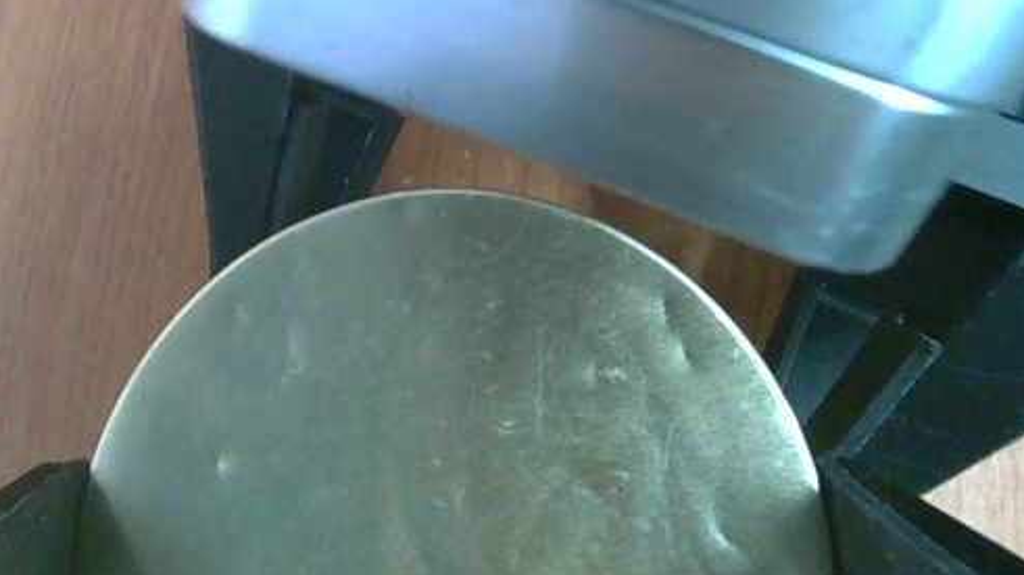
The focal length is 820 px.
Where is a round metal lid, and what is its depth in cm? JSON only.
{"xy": [451, 457], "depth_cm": 8.9}
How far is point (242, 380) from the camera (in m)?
0.09
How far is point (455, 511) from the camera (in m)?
0.09
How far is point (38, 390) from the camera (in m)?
0.16
